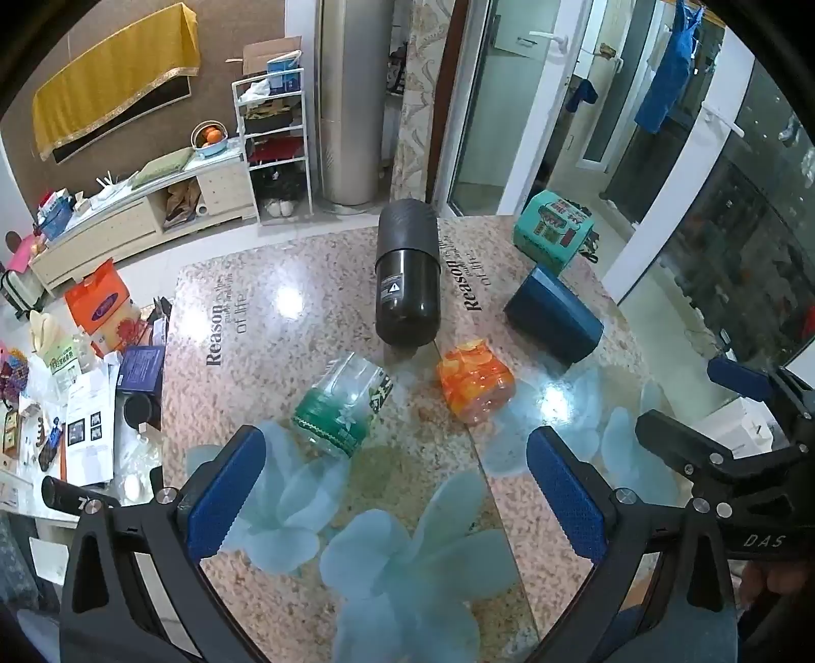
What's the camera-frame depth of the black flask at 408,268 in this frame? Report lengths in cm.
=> Its depth is about 31.2 centimeters.
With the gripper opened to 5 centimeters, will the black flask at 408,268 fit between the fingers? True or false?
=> false
